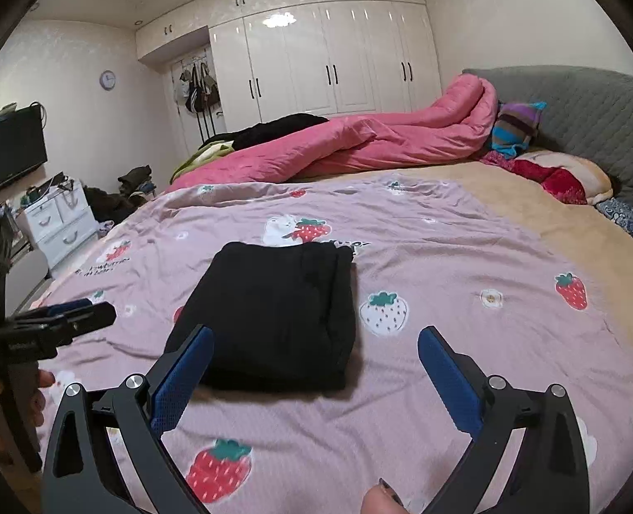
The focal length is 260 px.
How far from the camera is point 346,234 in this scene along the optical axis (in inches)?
18.90

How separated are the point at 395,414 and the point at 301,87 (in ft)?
8.965

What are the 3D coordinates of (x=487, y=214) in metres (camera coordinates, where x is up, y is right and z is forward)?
(0.095, 0.379, 0.466)

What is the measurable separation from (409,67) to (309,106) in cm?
118.6

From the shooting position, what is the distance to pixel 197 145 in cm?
294.7

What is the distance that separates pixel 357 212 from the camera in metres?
0.553

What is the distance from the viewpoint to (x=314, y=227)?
0.528m

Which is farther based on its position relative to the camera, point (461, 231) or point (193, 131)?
point (193, 131)

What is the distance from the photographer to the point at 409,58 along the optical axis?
1928mm

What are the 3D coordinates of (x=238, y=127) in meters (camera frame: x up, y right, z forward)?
(1.387, -0.838, 2.383)

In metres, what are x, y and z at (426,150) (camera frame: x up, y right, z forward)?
(0.437, 0.451, 0.908)

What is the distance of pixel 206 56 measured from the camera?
7.315 ft

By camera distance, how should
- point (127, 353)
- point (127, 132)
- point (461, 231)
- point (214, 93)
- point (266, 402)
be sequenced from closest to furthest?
point (266, 402), point (127, 353), point (461, 231), point (127, 132), point (214, 93)

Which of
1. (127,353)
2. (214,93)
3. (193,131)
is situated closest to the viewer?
(127,353)

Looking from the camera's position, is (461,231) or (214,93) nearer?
(461,231)

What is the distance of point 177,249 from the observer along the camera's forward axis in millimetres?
526

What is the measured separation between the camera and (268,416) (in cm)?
19.6

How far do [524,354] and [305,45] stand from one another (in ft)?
9.347

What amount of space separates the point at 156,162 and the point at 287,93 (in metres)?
1.752

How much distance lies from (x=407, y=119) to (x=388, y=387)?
119.7 centimetres

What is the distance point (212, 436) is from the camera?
6.85 inches

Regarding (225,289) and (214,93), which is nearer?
(225,289)

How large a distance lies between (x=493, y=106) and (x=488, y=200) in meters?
0.879
